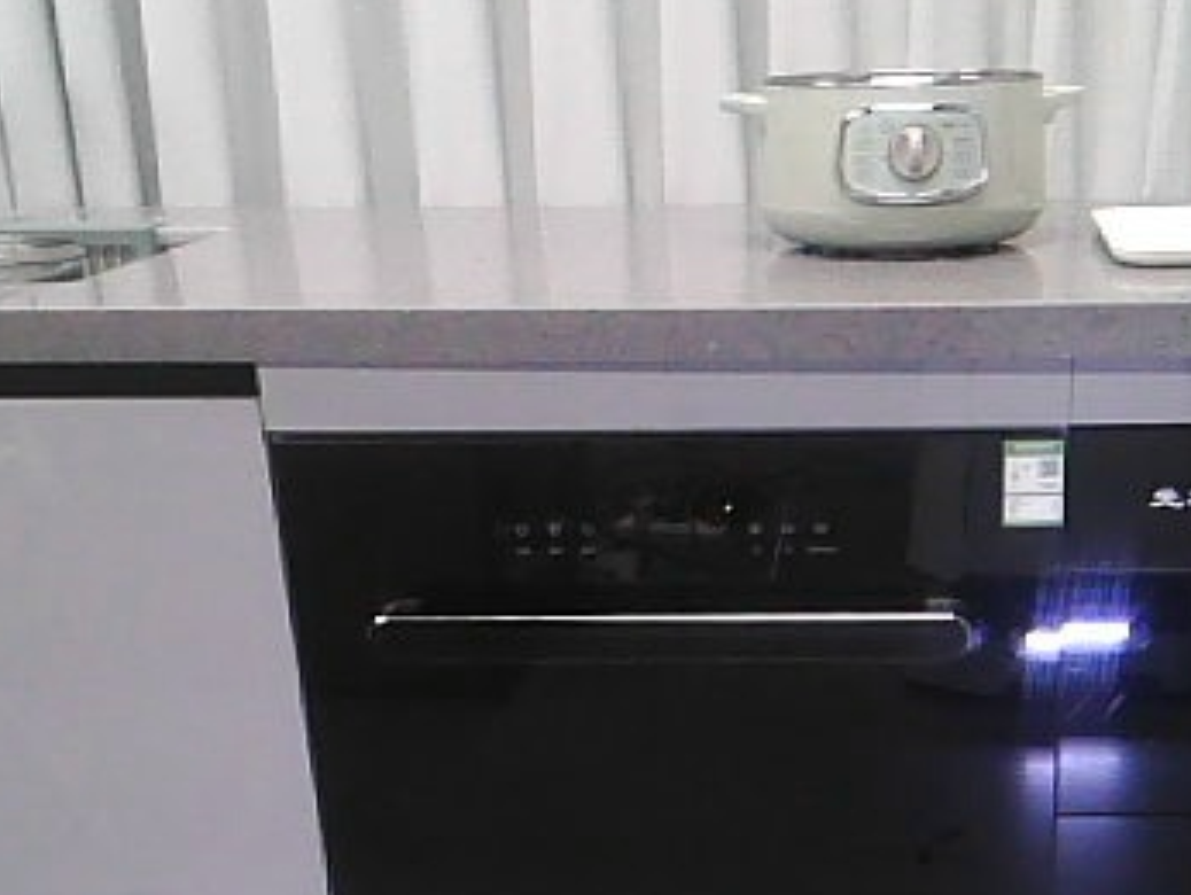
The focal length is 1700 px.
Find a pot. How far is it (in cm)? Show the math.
Position in the image: (876, 160)
Edge pixels: (759, 161), (1044, 161)
Apparent size = 1044 - 759 = 285 px
Actual size ≈ 23.4 cm
Depth = focal length * actual size / apparent size = 1700 * 23.4 / 285 = 139.6 cm
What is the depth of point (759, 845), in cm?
135.6
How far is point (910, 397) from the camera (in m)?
1.222
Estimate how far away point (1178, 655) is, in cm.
128.9
